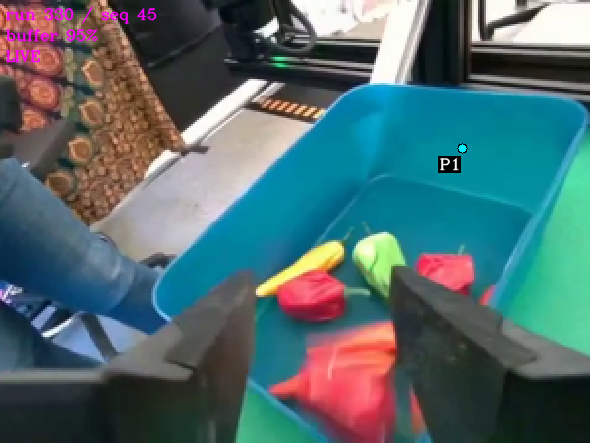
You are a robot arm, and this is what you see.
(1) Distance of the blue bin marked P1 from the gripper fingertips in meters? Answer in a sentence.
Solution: The gap is 0.166 meters.
